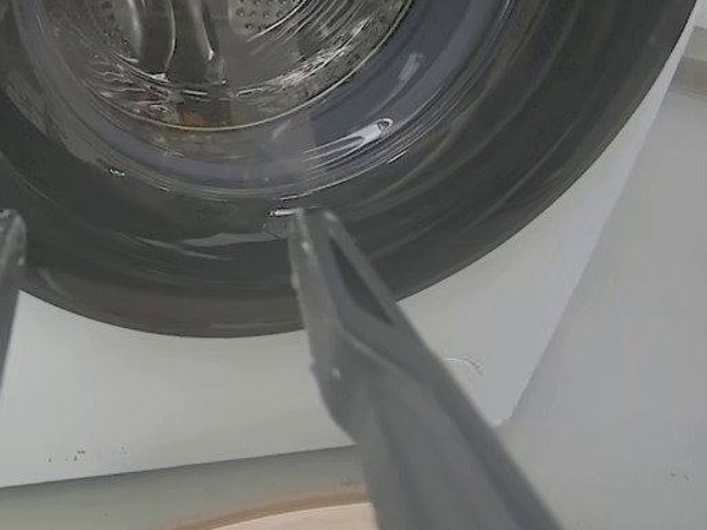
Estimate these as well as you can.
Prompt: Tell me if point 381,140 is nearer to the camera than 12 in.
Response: No

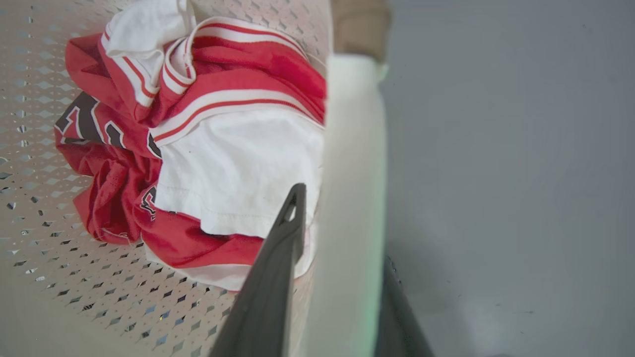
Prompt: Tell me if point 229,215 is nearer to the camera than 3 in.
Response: No

